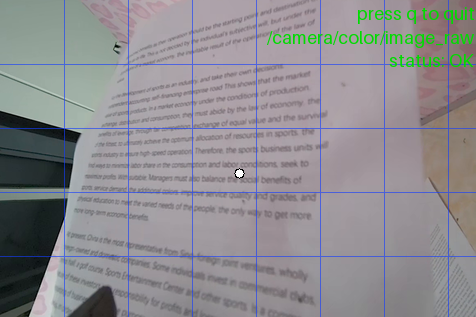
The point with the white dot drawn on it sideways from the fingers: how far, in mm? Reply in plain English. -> From here, 2 millimetres to the left.
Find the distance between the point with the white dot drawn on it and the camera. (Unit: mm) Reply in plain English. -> It's about 124 millimetres away.
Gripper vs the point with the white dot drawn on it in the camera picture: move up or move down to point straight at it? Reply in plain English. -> It has to go up to point at the point with the white dot drawn on it.
